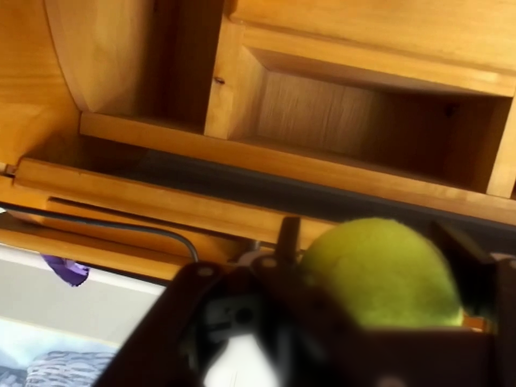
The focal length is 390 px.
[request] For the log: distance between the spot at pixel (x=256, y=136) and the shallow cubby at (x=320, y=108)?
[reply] They're about 76 mm apart.
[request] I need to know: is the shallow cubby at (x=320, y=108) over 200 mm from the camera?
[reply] Yep
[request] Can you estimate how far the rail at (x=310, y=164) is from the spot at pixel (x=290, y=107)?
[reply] Close to 151 mm.
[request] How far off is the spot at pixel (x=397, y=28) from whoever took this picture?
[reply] About 247 mm.
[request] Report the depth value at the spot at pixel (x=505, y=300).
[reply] I'd say 92 mm.
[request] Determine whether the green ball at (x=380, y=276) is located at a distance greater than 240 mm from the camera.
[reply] Nope
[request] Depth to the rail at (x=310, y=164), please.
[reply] The camera is 289 mm from the rail at (x=310, y=164).
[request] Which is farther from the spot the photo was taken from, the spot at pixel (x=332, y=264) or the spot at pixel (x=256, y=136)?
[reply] The spot at pixel (x=256, y=136), by depth.
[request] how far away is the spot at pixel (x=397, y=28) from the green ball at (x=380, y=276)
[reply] Best guess: 188 mm.
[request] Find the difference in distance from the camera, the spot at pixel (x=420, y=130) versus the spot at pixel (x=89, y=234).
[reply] Estimated 111 mm.
